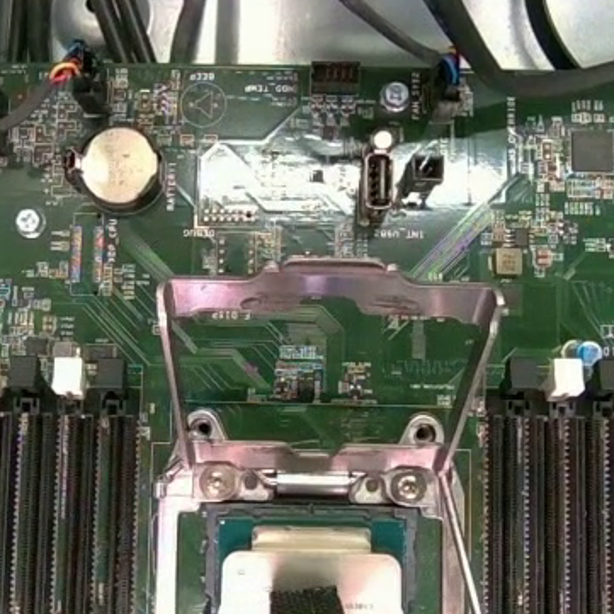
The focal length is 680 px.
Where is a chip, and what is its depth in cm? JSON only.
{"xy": [591, 145], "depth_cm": 17.5}
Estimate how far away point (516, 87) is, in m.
0.164
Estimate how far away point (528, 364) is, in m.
0.154
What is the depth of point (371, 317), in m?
0.173
